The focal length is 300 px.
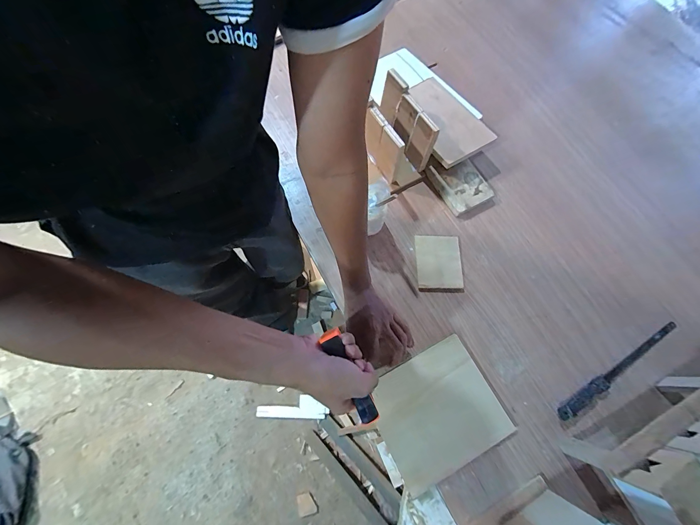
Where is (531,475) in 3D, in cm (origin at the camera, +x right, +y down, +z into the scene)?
(28.9, 33.9, 47.8)

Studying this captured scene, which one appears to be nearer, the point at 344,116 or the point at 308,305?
the point at 344,116

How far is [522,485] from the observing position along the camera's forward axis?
47.1cm

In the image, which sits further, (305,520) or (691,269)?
(305,520)

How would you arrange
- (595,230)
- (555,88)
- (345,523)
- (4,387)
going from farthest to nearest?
1. (4,387)
2. (345,523)
3. (555,88)
4. (595,230)

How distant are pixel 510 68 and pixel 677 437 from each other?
0.828 m

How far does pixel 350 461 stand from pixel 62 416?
3.608 ft

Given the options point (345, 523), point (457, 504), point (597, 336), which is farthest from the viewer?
point (345, 523)

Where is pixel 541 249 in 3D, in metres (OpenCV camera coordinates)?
(0.386, -0.026, 0.606)

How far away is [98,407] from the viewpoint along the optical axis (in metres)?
1.148

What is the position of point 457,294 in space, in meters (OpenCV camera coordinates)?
(0.205, 0.061, 0.574)

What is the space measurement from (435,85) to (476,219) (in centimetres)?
32.3

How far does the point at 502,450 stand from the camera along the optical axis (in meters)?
0.495

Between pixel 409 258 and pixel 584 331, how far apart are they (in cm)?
34.6

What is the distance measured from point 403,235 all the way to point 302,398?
2.800 ft

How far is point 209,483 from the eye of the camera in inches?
42.48

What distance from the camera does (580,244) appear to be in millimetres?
611

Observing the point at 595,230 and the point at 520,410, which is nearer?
the point at 520,410

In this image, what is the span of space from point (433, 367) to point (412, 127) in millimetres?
456

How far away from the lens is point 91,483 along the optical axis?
3.501 feet

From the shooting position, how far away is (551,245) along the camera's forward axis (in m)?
0.609

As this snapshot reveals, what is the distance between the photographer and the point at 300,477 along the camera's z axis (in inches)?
42.96

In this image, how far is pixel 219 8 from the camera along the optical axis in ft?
0.570
